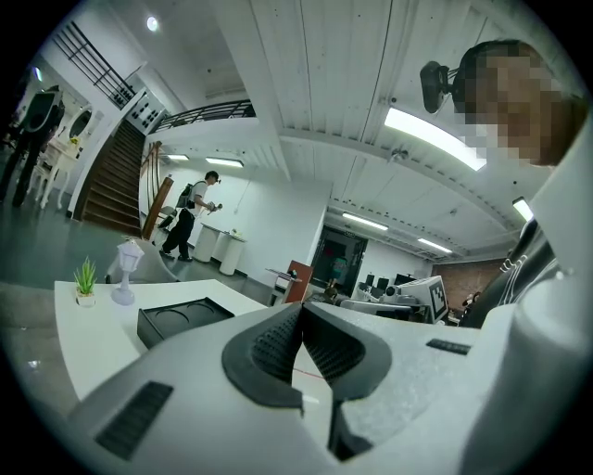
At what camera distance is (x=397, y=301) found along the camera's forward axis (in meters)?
0.189

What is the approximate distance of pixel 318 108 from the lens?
1.412m

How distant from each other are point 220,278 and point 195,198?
1383 mm

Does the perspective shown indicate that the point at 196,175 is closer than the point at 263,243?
No

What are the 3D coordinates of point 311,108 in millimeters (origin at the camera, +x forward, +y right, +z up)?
(1437, 178, 1647)

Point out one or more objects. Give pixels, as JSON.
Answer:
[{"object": "table", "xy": [94, 339]}]

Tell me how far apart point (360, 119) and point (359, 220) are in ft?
7.484

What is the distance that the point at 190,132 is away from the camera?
92.43 inches

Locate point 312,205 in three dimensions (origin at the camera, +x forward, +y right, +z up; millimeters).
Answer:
(3006, 321, 648)

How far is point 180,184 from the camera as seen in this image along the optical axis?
11.504 feet

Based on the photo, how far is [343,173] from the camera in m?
2.527

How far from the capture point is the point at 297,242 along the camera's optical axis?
9.453ft

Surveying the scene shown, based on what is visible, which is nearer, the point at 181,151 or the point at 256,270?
the point at 256,270

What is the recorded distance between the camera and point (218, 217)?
3122 millimetres

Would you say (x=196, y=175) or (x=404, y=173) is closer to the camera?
(x=404, y=173)

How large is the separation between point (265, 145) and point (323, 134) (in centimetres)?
125.2

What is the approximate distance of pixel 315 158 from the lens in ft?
7.883

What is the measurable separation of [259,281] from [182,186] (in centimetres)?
382.5
